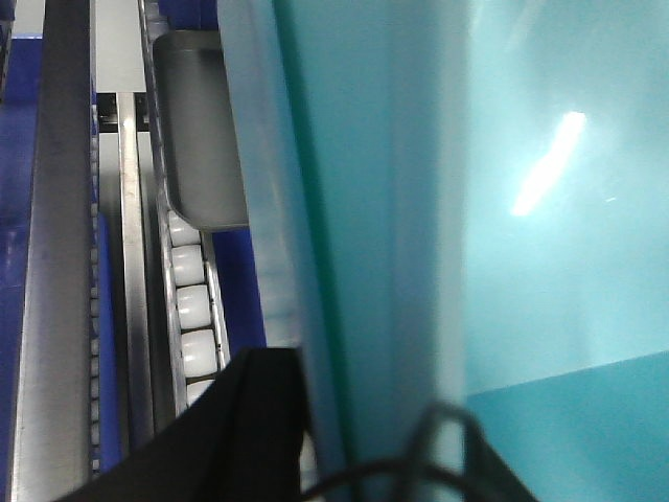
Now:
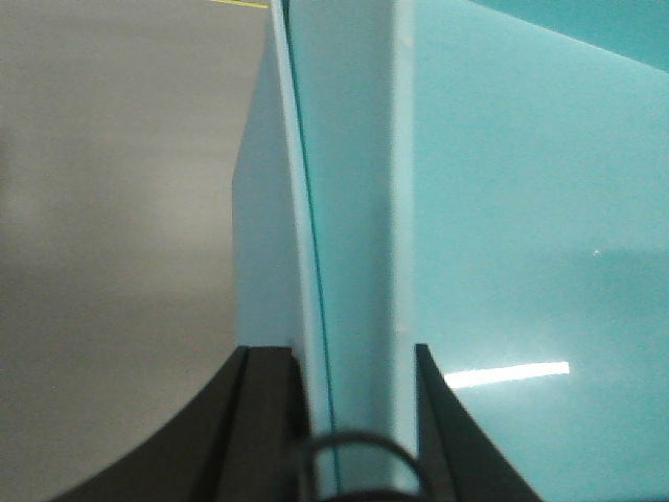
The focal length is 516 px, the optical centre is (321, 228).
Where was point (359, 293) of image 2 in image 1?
moved
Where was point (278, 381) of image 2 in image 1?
on the gripper
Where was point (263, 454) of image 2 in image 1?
on the gripper
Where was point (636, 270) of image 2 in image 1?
out of view
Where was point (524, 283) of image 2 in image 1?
[619, 0]
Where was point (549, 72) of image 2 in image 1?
out of view
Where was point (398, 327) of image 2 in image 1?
moved
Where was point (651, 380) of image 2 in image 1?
out of view
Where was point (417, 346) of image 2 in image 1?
on the gripper
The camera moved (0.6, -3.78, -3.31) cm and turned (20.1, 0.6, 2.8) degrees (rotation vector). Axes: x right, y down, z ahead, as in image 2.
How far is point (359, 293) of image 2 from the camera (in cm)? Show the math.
Match in image 1: it moved, so can't triangulate
Estimated depth ≈ 9.7 cm
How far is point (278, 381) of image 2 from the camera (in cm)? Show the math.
Match in image 1: it moves with the camera, so can't triangulate
Estimated depth ≈ 9.8 cm
